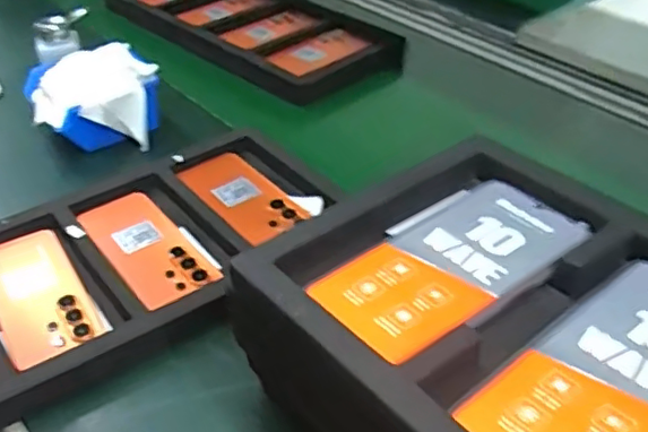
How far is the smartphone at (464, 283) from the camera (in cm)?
38.9
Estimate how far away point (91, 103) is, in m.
0.754
